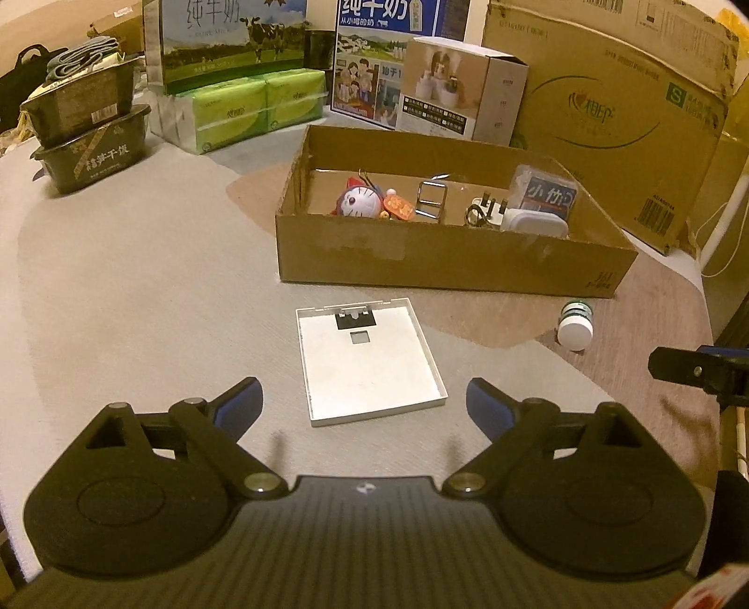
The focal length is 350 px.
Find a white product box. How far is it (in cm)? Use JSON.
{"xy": [459, 89], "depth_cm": 37.0}
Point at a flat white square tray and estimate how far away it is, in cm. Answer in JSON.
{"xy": [369, 360], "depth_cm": 22.9}
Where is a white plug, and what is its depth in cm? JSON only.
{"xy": [534, 224], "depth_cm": 26.8}
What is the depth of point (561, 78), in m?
0.37
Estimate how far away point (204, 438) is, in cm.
7.2
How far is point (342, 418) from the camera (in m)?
0.19
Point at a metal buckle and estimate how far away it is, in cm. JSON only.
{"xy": [431, 201], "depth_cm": 39.0}
